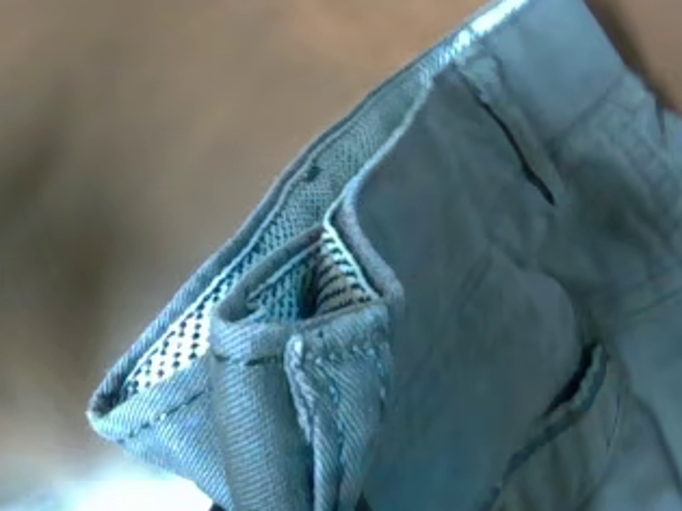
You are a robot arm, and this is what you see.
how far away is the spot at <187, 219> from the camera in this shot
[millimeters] Roughly 269 mm.
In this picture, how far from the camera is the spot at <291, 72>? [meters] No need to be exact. 0.27 m from the camera.
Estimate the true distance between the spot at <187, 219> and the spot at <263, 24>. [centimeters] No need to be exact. 8 cm
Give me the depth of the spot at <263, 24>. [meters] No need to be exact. Approximately 0.28 m.
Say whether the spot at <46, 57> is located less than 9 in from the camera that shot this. no
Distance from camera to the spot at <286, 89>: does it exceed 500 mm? no
